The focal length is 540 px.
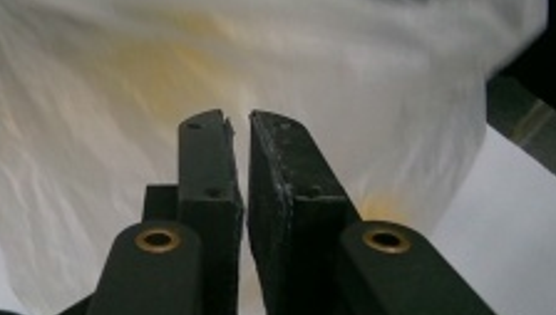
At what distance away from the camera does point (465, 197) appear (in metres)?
0.476

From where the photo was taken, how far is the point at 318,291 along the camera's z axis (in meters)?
0.082

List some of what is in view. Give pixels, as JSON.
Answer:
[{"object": "bag", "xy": [155, 38]}]

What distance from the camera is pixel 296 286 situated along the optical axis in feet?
0.267

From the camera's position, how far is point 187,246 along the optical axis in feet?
0.230

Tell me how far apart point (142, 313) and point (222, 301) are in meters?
0.023

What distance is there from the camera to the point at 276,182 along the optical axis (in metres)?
0.086

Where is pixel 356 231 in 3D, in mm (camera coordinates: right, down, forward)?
(10, 10, 76)

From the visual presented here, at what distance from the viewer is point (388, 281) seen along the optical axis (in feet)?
0.213

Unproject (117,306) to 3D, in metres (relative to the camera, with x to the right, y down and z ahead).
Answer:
(-0.018, 0.016, 0.057)

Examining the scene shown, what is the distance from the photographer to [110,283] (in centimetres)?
6.1

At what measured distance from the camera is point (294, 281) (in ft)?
0.266
